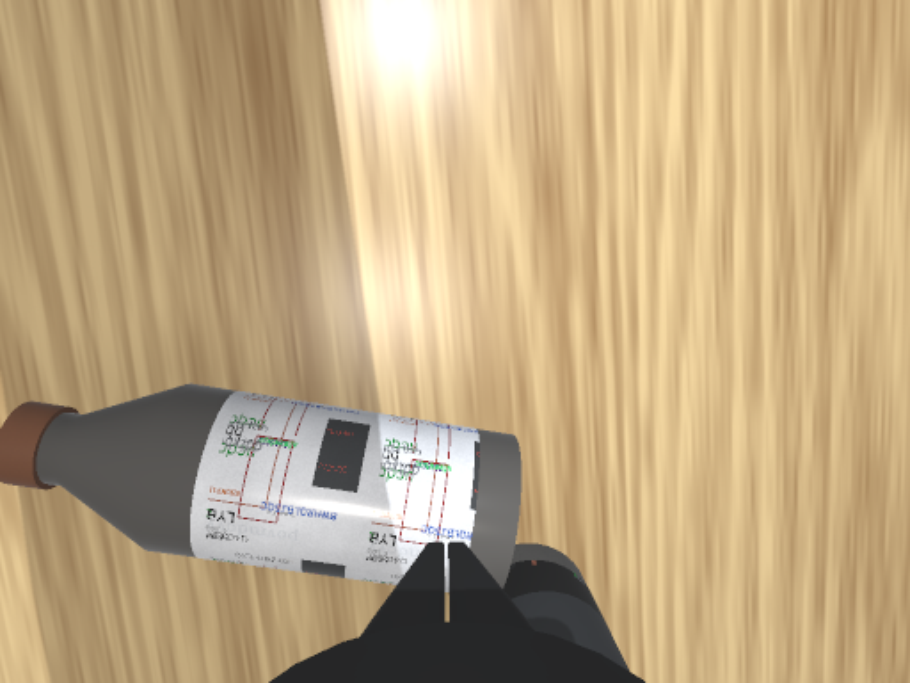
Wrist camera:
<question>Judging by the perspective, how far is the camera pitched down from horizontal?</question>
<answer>roughly 81 degrees</answer>
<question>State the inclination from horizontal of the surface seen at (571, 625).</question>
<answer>roughly 90 degrees</answer>
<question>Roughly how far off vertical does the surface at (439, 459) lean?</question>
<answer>roughly 38 degrees</answer>
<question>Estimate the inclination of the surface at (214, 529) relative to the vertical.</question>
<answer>roughly 75 degrees</answer>
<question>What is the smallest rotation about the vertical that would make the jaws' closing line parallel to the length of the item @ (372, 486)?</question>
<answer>roughly 11 degrees</answer>
